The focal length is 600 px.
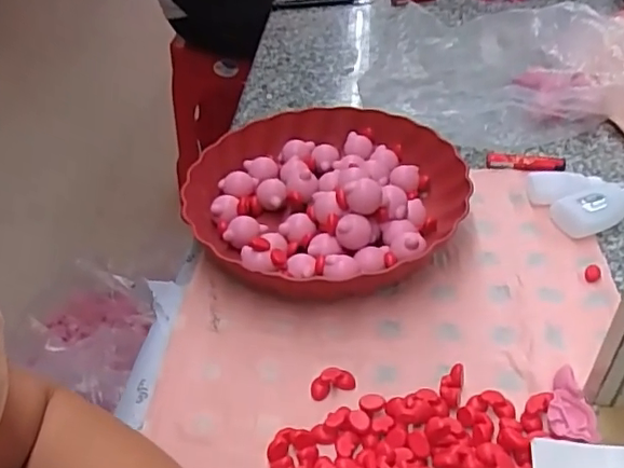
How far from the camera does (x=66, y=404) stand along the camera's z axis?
13.74 inches

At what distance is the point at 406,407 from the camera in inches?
15.29

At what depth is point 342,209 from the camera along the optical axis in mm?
498

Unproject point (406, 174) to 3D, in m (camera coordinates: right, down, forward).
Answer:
(0.090, -0.056, 0.573)

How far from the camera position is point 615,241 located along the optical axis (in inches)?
20.08

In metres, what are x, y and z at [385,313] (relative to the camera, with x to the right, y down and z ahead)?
(0.059, 0.063, 0.470)

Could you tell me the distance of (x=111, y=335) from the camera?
43.85 inches

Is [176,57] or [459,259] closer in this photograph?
[459,259]

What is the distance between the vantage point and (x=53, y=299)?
1319 mm

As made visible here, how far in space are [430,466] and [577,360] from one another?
5.26 inches

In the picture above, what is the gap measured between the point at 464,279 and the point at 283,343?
0.523ft

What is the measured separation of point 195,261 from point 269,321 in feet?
0.337

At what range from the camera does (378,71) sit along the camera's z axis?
0.759 metres

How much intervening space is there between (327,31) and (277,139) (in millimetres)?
380

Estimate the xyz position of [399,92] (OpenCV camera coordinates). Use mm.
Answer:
(106, -168, 728)

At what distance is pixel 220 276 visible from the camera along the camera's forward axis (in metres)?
0.504

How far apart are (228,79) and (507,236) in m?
1.177

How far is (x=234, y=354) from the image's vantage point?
17.76 inches

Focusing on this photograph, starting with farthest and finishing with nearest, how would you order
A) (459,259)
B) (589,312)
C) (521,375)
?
(459,259) → (589,312) → (521,375)

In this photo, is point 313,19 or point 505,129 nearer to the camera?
point 505,129

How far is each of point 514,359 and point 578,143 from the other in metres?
0.305

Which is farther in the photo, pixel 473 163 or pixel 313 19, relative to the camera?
pixel 313 19

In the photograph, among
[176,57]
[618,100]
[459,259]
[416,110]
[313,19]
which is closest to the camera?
[459,259]
